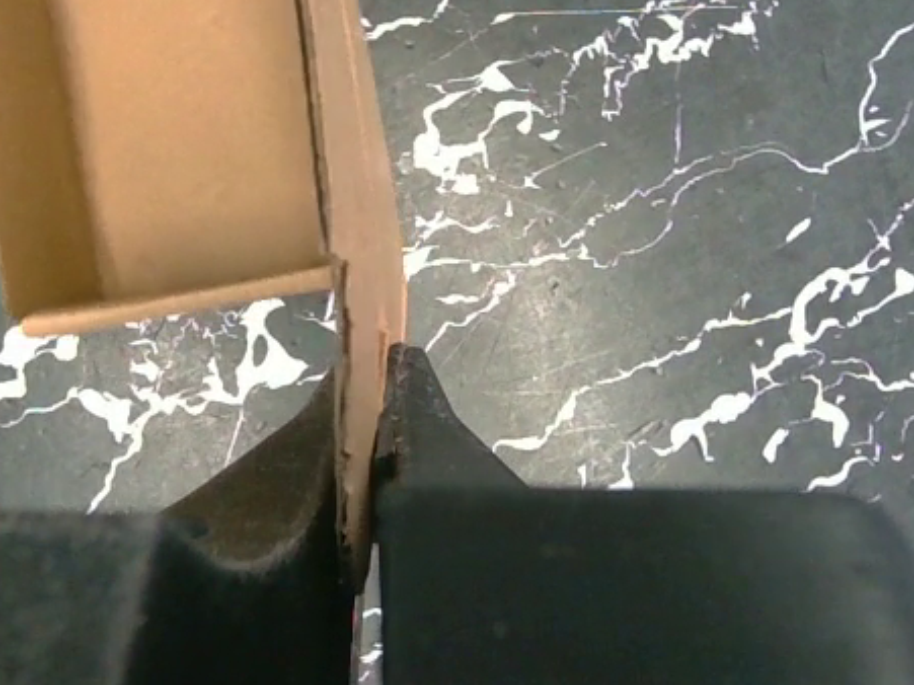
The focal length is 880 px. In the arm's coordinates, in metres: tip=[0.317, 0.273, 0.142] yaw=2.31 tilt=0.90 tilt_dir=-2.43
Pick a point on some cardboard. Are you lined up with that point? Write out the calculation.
Cardboard: at (187, 185)
Spot straight below the gripper: (381, 328)
Offset right in the image ≈ -0.057 m
Offset up in the image ≈ 0.043 m
Image right, in the arm's axes = (cos(yaw), sin(yaw)) = (cos(2.31), sin(2.31)) = (-0.674, 0.739)
Image up, in the arm's axes = (-sin(yaw), cos(yaw)) = (-0.739, -0.674)
Move = offset right * image right + offset up * image up = -0.057 * (-0.674, 0.739) + 0.043 * (-0.739, -0.674) = (0.007, -0.071) m
Goal = tip + move = (0.317, 0.273) + (0.007, -0.071) = (0.324, 0.202) m
Distance to move = sqrt(0.007^2 + (-0.071)^2) = 0.071 m
Lined up (within 0.02 m)? 0.071 >= 0.02, so no
